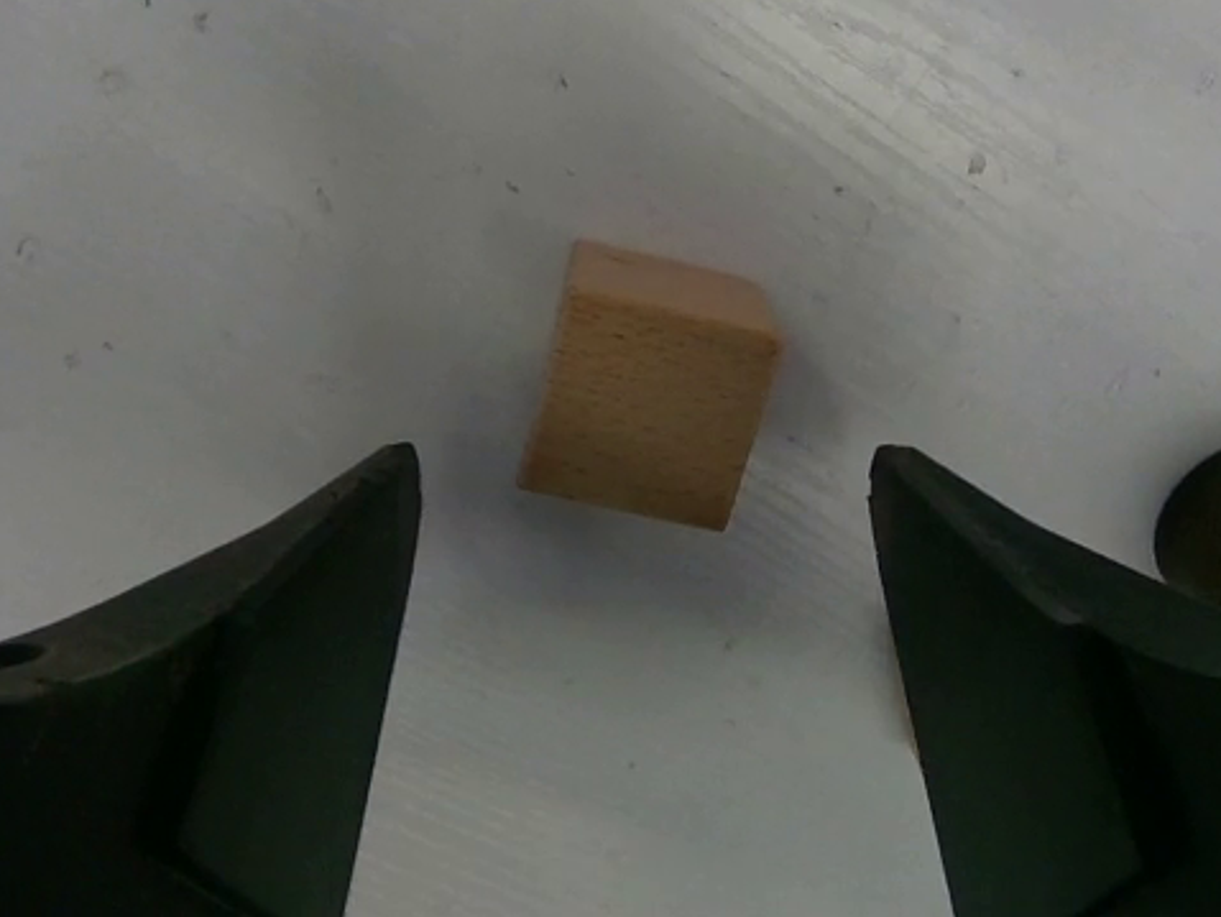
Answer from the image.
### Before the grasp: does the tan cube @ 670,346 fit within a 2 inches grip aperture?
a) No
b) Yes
b) Yes

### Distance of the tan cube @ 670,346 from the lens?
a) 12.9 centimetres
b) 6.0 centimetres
a) 12.9 centimetres

